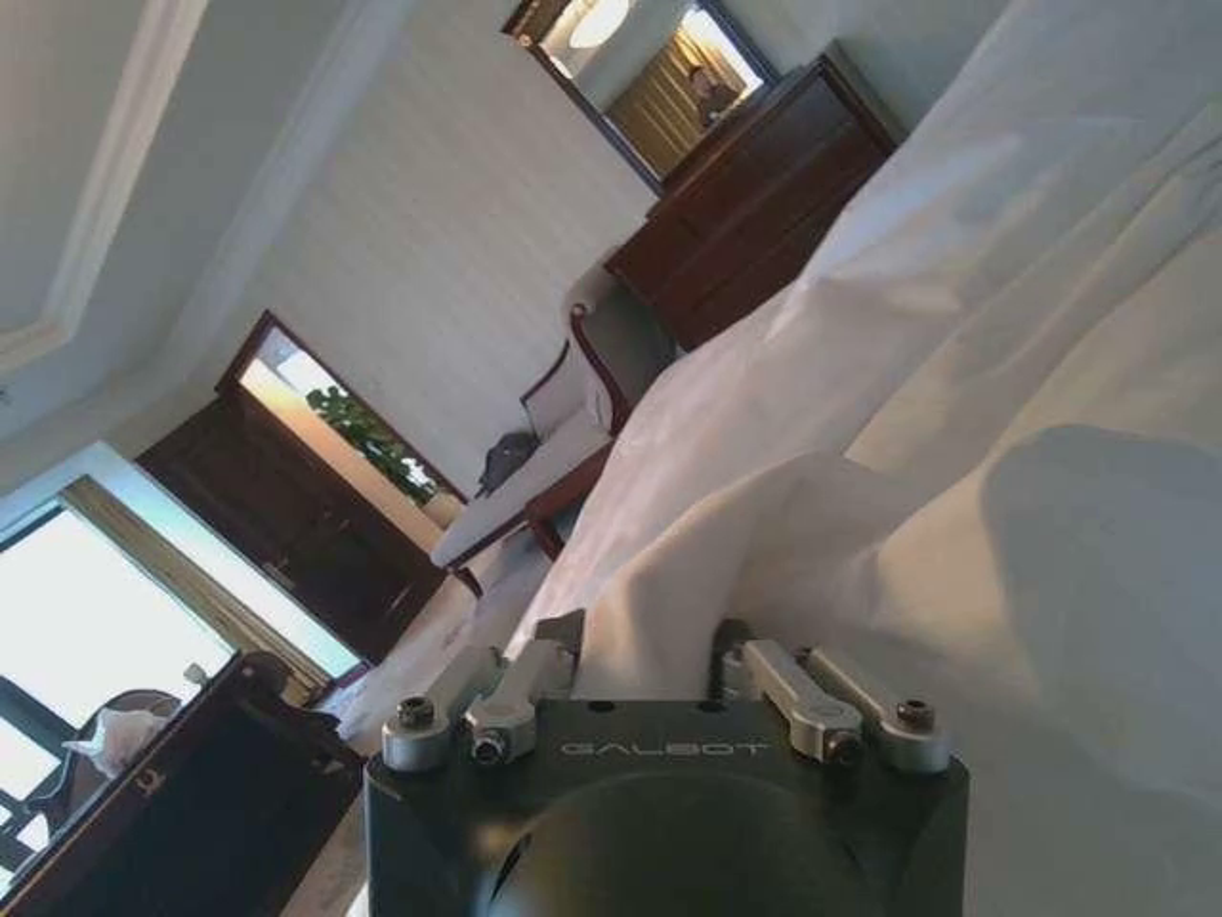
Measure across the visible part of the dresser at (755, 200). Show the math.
Actual span ~ 108.3 cm
Endpoints: (652, 305), (866, 90)
Span in pixels = sqrt((866 - 652)**2 + (305 - 90)**2) = 303 px
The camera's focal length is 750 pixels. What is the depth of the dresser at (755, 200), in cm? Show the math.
Depth = focal length * actual span / span in pixels = 750 * 108.3 / 303 = 268.1 cm
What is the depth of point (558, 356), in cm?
386.3
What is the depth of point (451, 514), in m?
5.517
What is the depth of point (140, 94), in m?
2.669
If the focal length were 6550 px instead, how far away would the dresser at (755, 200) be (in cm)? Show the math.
Depth = focal length * actual span / span in pixels = 6550 * 108.3 / 303 = 2341.1 cm
